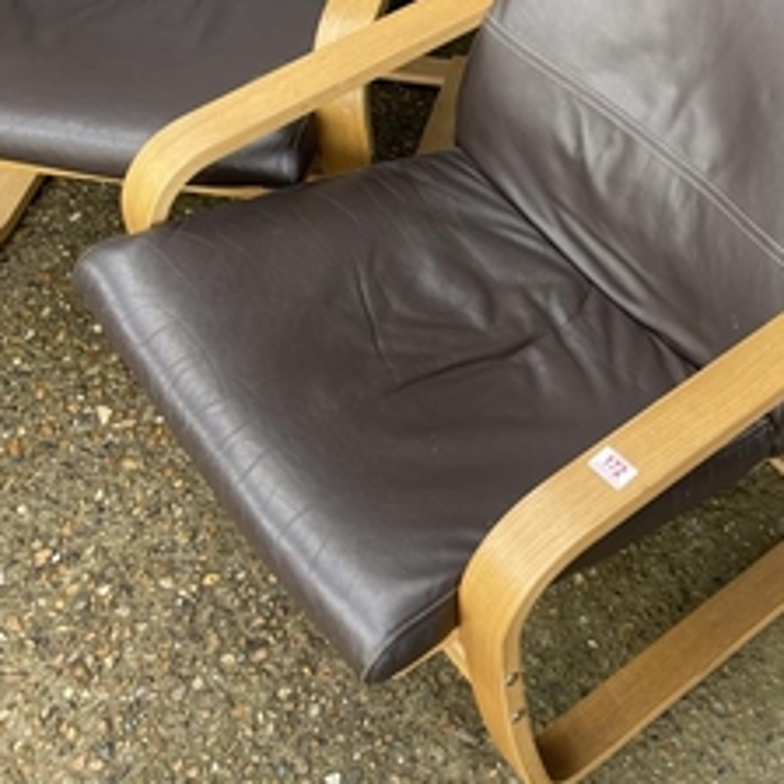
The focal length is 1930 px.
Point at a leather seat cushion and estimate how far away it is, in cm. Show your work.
Location: (386, 383)
Edges: (78, 285), (729, 481)
Size in the image = √((729 - 78)² + (481 - 285)²) = 680 px
Physical size ≈ 65.2 cm
Distance = focal length × physical size / size in the image = 1930 × 65.2 / 680 = 185.1 cm
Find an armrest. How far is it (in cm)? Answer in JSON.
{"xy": [712, 421], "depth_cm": 164.6}
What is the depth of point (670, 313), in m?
1.96
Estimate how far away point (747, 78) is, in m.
1.91
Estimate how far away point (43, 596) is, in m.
2.10
